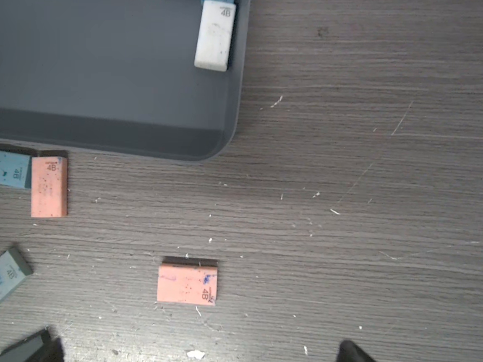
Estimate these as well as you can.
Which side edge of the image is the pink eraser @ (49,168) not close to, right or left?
Right
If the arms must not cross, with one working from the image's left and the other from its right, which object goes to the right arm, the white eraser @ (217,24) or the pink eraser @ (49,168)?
The white eraser
